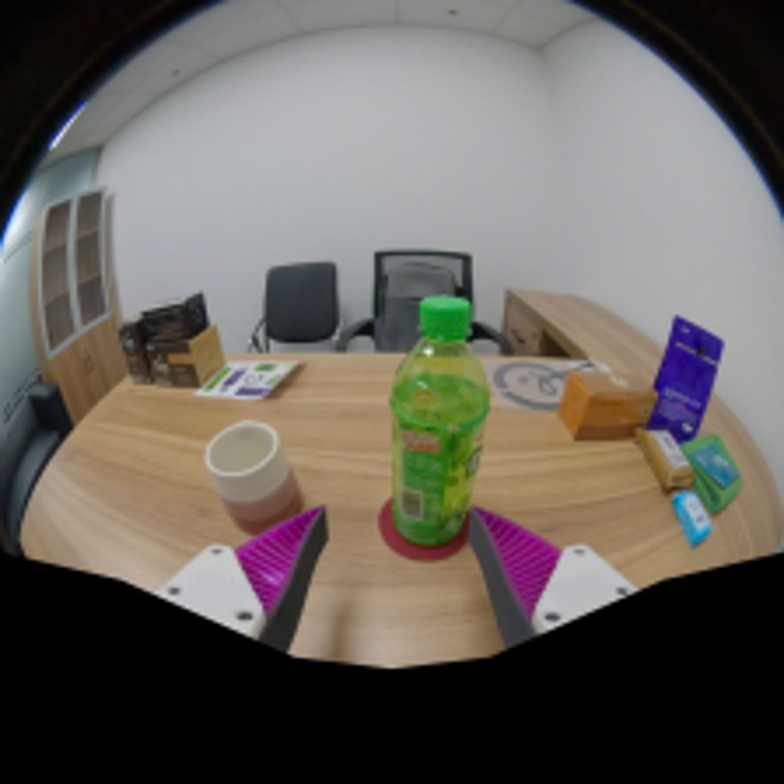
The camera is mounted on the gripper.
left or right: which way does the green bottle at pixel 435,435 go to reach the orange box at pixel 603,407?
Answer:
Right.
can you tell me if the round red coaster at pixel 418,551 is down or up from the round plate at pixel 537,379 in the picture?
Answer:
Down.
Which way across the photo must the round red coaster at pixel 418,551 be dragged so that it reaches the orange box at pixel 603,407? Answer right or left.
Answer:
Right.
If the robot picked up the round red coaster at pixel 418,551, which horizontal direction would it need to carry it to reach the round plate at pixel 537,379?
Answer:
Right.
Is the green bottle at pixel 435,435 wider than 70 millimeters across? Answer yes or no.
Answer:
No.
